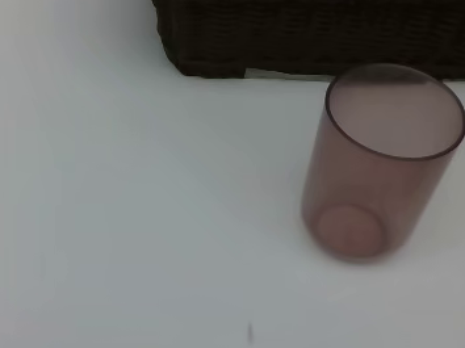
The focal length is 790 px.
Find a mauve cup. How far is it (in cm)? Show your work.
Pixel: (393, 124)
Endpoints: (327, 249), (416, 71)
Span in pixels = sqrt((416 - 327)^2 + (249 - 71)^2) = 199 px
Actual span ≈ 10.5 cm
Distance from the camera = focal length * actual span / span in pixels = 790 * 10.5 / 199 = 41.7 cm
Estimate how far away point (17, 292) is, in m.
0.422
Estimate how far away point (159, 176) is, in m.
0.481
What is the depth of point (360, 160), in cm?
38.1
